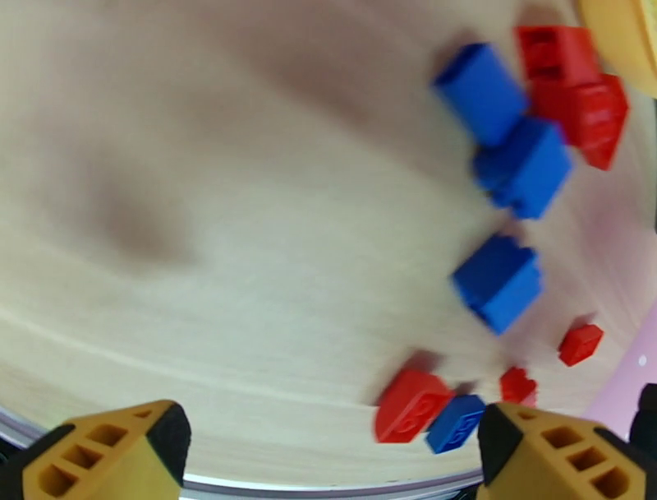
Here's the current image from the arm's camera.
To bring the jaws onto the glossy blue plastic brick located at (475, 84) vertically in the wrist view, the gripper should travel 3.7 in up.
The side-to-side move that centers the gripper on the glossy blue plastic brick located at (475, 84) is 2.3 in to the right.
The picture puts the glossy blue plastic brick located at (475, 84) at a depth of 4.7 in.
